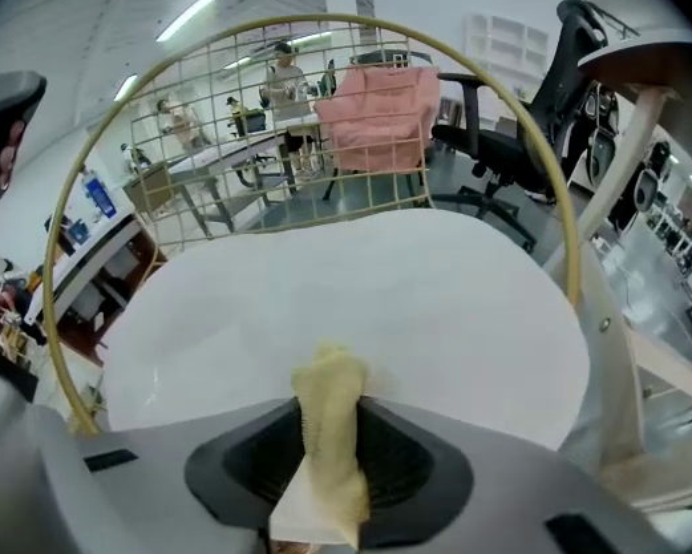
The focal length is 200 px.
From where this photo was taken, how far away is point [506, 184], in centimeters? 78.4 cm
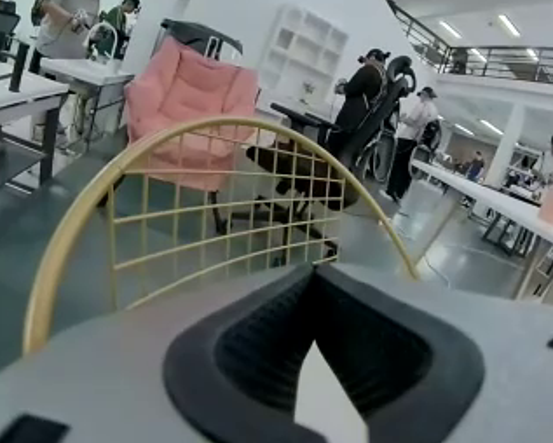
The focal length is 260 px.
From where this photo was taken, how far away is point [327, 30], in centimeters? 280.5 cm
